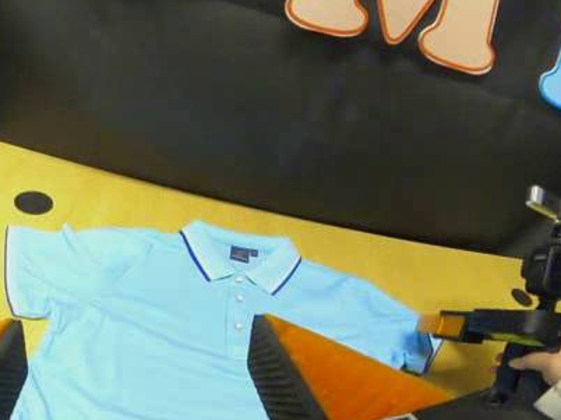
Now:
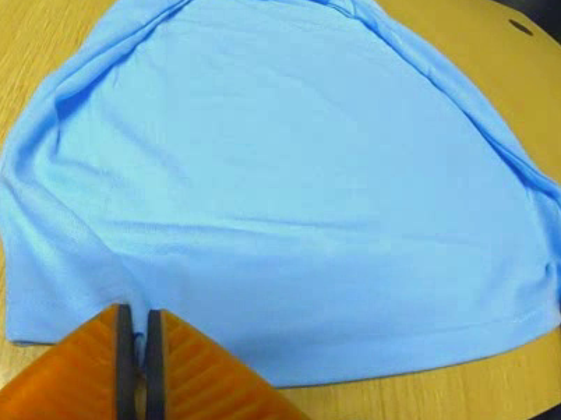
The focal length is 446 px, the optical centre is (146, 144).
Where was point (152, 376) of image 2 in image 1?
on the gripper
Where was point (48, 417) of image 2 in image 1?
on the gripper
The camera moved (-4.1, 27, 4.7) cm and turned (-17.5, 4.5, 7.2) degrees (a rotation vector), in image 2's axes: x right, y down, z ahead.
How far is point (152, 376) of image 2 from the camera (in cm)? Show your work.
Same point in image 1: it moves with the camera, so can't triangulate
Estimated depth ≈ 10.3 cm
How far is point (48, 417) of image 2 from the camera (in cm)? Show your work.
Same point in image 1: it moves with the camera, so can't triangulate
Estimated depth ≈ 8.1 cm
